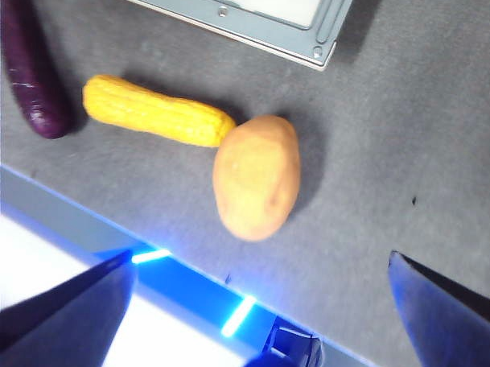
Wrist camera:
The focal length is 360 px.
How far away from the fingertips is the potato seen at column 257, row 175? Measure in cm.
11.2 centimetres

